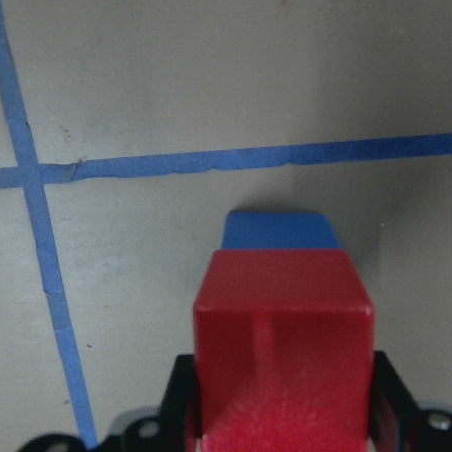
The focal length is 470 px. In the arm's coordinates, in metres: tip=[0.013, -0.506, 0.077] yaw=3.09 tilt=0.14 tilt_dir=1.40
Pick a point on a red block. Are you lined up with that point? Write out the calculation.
Red block: pixel (283, 350)
Spot straight below the gripper: (278, 377)
Offset right in the image: about 0.001 m
Offset up in the image: about 0.021 m
Image right, in the arm's axes = (cos(yaw), sin(yaw)) = (cos(3.09), sin(3.09)) = (-0.999, 0.052)
Image up, in the arm's axes = (-sin(yaw), cos(yaw)) = (-0.052, -0.999)
Move = offset right * image right + offset up * image up = 0.001 * (-0.999, 0.052) + 0.021 * (-0.052, -0.999) = (-0.002, -0.021) m
New position = tip + move = (0.013, -0.506) + (-0.002, -0.021) = (0.011, -0.527) m
Length of the move = sqrt((-0.002)^2 + (-0.021)^2) = 0.021 m
Lined up (within 0.02 m)? 0.021 >= 0.02, so no
